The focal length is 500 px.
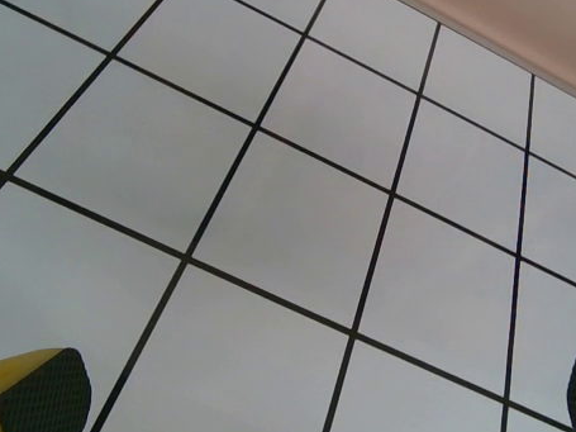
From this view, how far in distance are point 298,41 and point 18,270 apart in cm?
24.0

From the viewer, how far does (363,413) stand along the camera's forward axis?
0.855ft

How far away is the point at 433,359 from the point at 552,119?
25.8 cm

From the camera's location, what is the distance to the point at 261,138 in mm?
319

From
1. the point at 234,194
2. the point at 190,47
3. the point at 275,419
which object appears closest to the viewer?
the point at 275,419

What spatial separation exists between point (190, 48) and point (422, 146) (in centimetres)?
17.6

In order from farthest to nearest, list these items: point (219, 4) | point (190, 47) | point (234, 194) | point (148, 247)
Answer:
1. point (219, 4)
2. point (190, 47)
3. point (234, 194)
4. point (148, 247)

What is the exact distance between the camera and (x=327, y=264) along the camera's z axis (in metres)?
0.29

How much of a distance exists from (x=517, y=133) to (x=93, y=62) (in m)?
0.32

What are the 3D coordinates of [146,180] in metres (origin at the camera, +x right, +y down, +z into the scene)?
(-0.079, -0.020, 0.284)

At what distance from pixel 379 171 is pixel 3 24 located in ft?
0.81

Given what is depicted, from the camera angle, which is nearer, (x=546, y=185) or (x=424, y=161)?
(x=424, y=161)

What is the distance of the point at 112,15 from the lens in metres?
0.33

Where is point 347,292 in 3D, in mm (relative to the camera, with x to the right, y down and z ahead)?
(34, 43, 289)

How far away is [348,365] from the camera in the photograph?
0.885 feet

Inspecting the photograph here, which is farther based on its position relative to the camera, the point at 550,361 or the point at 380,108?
the point at 380,108

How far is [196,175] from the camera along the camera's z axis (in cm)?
29.5

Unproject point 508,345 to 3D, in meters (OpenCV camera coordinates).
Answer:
(0.136, 0.080, 0.304)

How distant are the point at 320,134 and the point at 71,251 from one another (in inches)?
6.60

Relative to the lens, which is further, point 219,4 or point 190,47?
point 219,4

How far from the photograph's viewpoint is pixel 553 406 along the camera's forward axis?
0.29 meters

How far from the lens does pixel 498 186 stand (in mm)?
362

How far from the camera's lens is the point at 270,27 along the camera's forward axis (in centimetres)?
36.7
